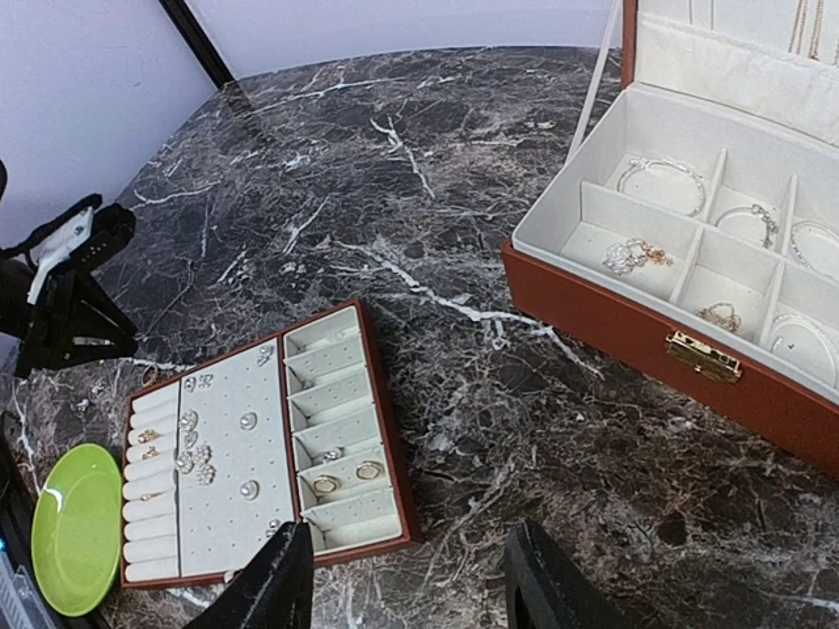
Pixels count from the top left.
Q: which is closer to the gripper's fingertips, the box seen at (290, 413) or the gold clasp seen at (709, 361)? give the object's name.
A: The gold clasp.
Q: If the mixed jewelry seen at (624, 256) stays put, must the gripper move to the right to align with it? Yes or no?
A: Yes.
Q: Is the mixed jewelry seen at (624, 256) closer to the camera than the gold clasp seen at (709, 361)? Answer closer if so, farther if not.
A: Farther.
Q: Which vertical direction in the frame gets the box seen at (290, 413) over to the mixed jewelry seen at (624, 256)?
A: Up.
